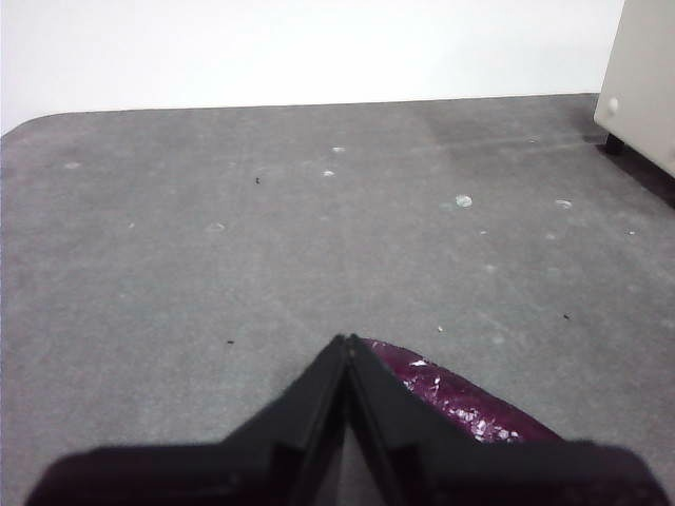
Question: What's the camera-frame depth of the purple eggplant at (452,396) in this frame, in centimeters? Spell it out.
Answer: Twenty-one centimetres

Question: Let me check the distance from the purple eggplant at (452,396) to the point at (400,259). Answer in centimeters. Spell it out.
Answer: Seventeen centimetres

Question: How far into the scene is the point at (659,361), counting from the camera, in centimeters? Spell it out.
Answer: Twenty-eight centimetres

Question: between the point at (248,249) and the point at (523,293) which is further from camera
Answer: The point at (248,249)

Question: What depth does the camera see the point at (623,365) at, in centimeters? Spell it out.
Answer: Twenty-eight centimetres

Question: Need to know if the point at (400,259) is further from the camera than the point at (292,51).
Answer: No

